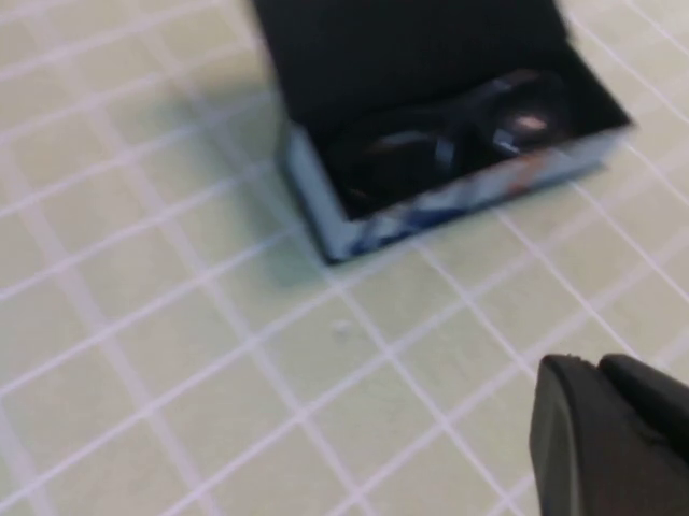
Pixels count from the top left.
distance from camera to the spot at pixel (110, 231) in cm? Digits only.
31.3
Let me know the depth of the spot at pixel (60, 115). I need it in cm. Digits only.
34.2
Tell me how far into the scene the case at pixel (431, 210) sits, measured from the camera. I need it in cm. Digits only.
32.1
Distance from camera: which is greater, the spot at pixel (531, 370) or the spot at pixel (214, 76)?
spot at pixel (214, 76)
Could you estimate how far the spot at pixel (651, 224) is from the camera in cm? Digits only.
36.2
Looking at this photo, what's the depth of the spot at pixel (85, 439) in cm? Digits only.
26.6
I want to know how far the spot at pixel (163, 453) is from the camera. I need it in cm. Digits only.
26.8
